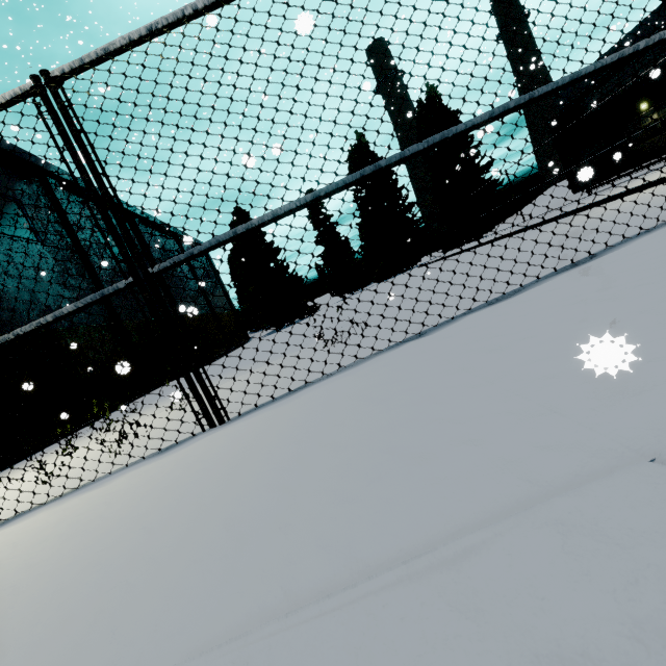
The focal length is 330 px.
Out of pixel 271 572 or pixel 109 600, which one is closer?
pixel 271 572

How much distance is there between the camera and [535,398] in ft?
3.68

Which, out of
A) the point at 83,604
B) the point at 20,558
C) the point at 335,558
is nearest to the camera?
the point at 335,558

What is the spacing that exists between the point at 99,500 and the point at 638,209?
20.7 feet

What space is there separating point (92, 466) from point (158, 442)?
3.36 ft

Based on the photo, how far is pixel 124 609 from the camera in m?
1.01

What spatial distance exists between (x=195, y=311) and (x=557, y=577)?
546 centimetres

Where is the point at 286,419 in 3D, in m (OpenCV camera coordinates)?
(-0.30, 0.56, 2.14)

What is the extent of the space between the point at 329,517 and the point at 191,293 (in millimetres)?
40967

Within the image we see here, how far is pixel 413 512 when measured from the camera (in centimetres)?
86

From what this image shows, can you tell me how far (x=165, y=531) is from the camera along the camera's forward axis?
139 cm

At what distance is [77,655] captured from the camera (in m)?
0.90

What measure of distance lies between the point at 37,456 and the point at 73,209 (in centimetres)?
1962

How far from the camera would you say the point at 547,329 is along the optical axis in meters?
1.67

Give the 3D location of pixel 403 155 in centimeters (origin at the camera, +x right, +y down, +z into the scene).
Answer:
(55, -139, 262)

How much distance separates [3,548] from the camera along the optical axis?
2.12 m

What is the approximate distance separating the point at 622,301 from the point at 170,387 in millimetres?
17379

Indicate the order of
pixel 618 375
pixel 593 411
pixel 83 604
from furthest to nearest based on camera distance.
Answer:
pixel 83 604 > pixel 618 375 > pixel 593 411

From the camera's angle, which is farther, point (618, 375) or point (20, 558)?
point (20, 558)

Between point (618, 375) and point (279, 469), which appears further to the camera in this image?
point (279, 469)

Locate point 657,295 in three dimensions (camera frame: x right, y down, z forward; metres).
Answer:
(1.43, -0.17, 1.47)

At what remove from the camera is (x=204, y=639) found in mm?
775

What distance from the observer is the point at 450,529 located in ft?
2.49
